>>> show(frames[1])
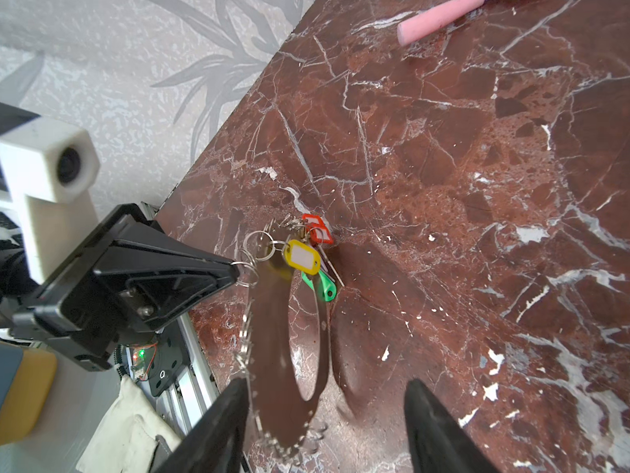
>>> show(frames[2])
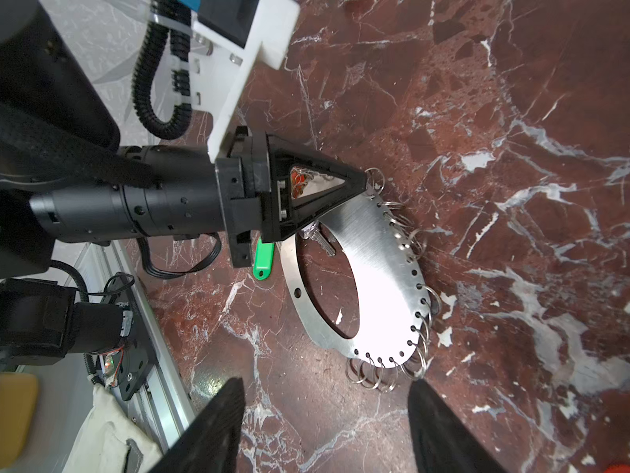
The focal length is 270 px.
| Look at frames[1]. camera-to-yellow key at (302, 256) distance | 9.3 in |
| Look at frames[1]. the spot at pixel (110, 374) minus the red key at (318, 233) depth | 6.7 in |
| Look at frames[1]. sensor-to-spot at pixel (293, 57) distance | 20.2 in |
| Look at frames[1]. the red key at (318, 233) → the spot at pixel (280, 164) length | 7.2 in |
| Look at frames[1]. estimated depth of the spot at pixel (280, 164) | 16.6 in |
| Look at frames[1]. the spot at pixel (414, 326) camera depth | 9.4 in |
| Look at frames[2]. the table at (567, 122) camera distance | 6.8 in |
